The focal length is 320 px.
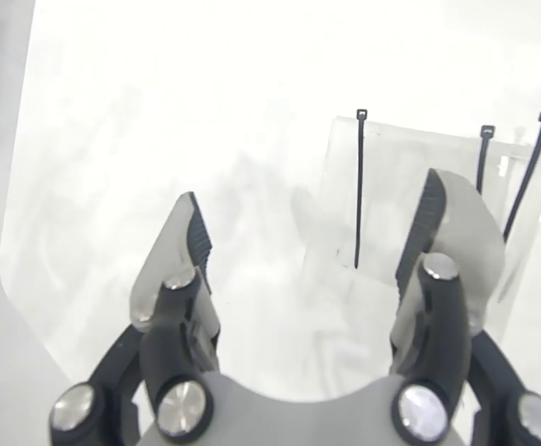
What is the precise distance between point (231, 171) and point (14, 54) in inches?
94.23

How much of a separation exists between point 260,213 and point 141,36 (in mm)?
199

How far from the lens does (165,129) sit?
27.5 cm

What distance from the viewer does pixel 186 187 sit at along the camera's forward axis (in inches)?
10.59

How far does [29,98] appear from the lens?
15.73 inches

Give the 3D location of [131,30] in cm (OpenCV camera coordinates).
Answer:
(-12.5, -17.7, 28.3)

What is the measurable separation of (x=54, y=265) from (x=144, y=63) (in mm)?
268

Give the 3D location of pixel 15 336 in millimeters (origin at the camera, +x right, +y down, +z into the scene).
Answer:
(-1635, 714, 2367)

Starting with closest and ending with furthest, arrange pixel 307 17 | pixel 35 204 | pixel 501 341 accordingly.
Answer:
pixel 501 341 < pixel 307 17 < pixel 35 204

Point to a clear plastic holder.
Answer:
[410, 159]

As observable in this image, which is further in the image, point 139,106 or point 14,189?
point 14,189

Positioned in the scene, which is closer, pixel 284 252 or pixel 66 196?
pixel 284 252

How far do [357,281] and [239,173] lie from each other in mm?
113

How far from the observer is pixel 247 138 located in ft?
0.745

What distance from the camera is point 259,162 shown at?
22.5 cm

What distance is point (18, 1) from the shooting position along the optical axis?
5.920 ft

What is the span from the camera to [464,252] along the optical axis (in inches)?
3.22

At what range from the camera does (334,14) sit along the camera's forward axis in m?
0.177
